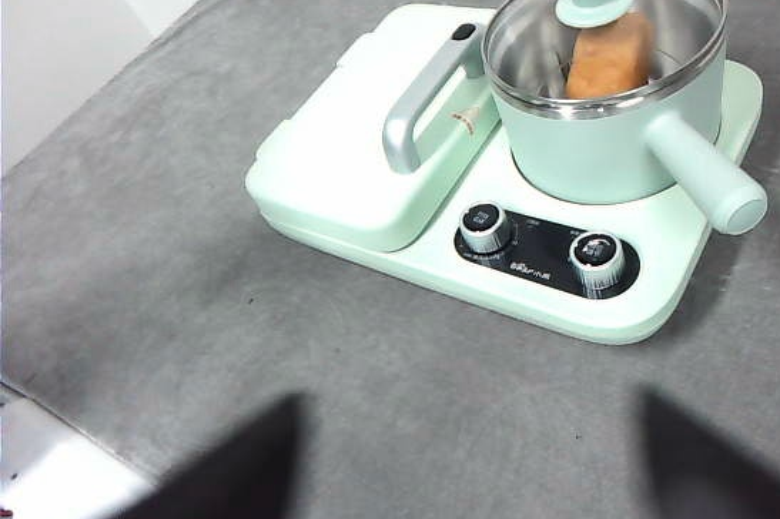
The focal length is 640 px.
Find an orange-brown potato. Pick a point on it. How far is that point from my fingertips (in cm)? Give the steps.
Where the fingertips would meet: at (472, 408), depth ≈ 12.3 cm
Orange-brown potato: at (609, 64), depth ≈ 41.3 cm
Ahead = object depth - fingertip depth = 41.3 - 12.3 = 29.0 cm
Right of the fingertips ≈ 9.0 cm
Down from the fingertips ≈ -15.1 cm
Distance = √(ahead² + right² + down²) = √(29.0² + 9.0² + (-15.1)²) = 33.9 cm
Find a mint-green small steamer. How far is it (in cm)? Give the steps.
Location: (616, 148)
Edge pixels: (505, 127), (721, 83)
Apparent size = √((721 - 505)² + (127 - 83)²) = 220 px
Actual size ≈ 14.0 cm
Distance from the camera = focal length · actual size / apparent size = 640 · 14.0 / 220 = 40.7 cm
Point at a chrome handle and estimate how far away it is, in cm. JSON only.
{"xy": [461, 50], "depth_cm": 48.3}
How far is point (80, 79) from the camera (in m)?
1.45
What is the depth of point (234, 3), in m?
0.93
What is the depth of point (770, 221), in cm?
46.5
